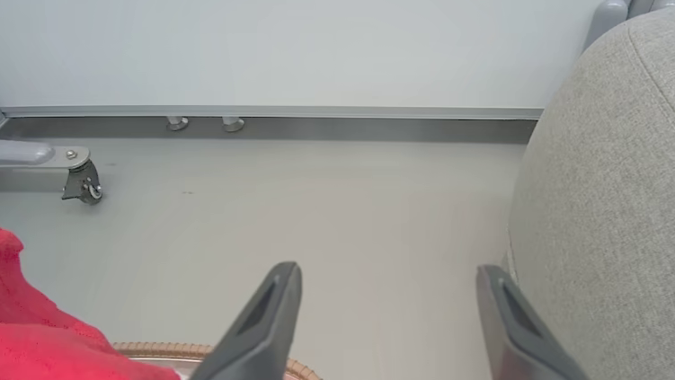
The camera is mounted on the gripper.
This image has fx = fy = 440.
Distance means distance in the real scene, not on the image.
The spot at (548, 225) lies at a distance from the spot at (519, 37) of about 13.7 in.
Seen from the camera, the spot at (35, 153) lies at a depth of 25.3 in.
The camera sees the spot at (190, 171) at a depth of 27.6 in.
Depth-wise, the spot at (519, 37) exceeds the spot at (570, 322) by 12.4 in.
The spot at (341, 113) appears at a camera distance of 26.3 in.
